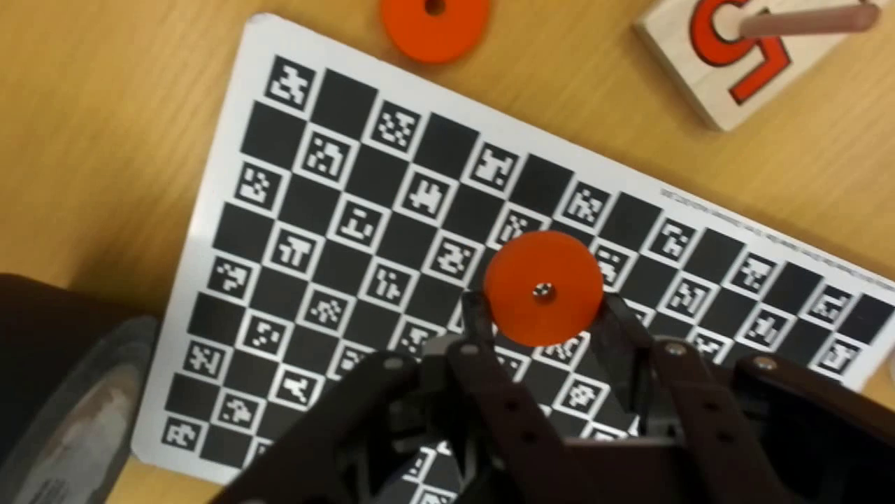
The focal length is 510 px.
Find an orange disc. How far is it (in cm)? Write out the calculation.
Pixel: (542, 313)
Endpoints: (490, 306), (599, 268)
Span in pixels = √((599 - 490)² + (306 - 268)²) = 115 px
Real span ≈ 3.5 cm
Depth = focal length · real span / span in pixels = 510 · 3.5 / 115 = 15.5 cm
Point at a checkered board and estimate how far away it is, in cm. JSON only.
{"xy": [374, 183], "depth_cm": 19.5}
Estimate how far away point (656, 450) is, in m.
0.095
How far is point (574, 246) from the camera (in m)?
0.155
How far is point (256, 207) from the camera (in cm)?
19.6
